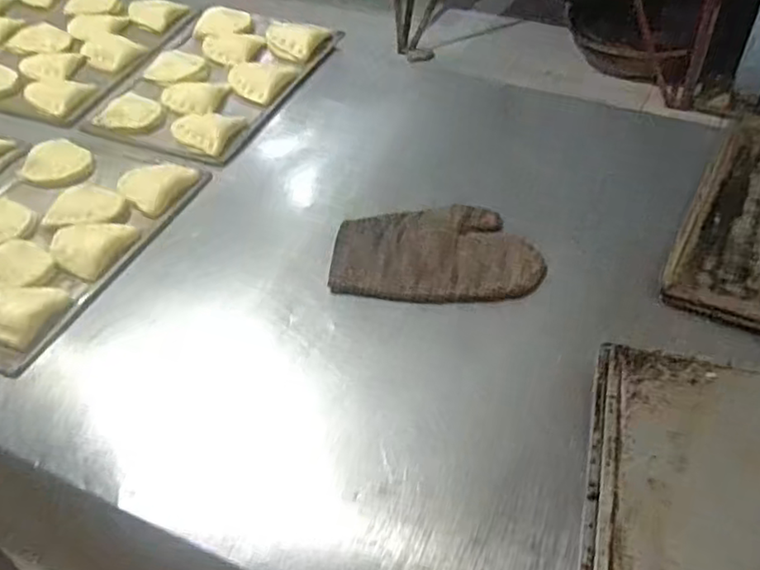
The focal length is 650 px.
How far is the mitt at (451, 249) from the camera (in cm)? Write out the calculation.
Edges: (329, 262), (546, 262)
Real size ≈ 31.3 cm
Size in the image = 546 - 329 = 217 px
Depth = focal length × real size / size in the image = 650 × 31.3 / 217 = 93.8 cm
